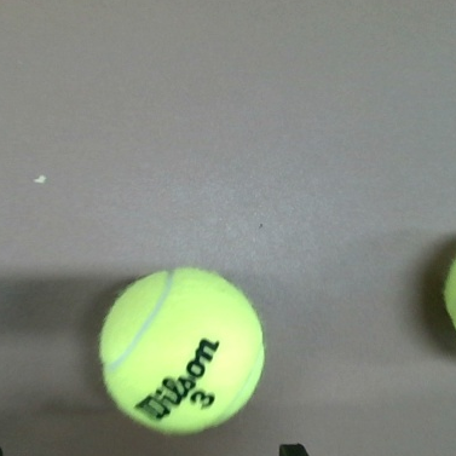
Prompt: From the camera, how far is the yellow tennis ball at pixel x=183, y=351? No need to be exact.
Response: ~17 centimetres

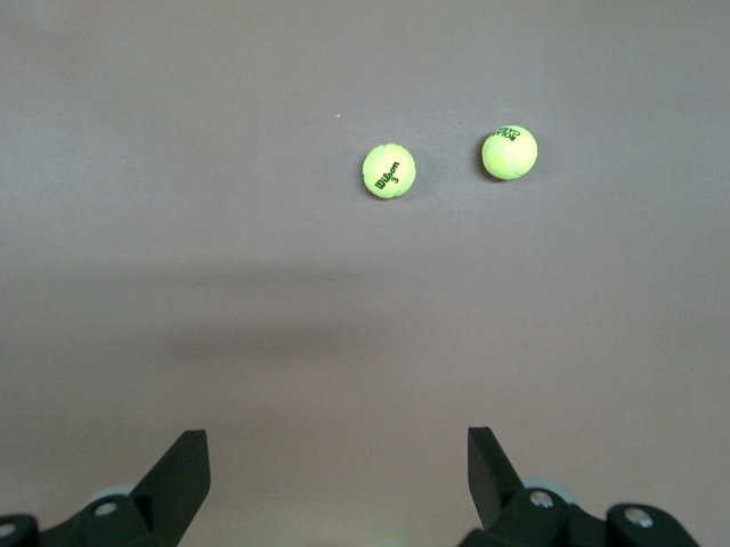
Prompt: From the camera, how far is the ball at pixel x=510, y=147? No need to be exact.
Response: ~54 centimetres

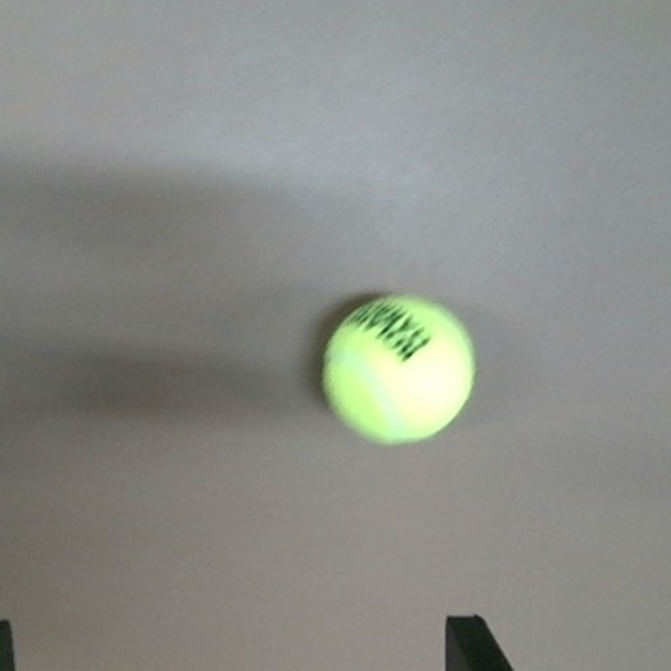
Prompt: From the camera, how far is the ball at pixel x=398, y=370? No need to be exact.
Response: ~32 centimetres

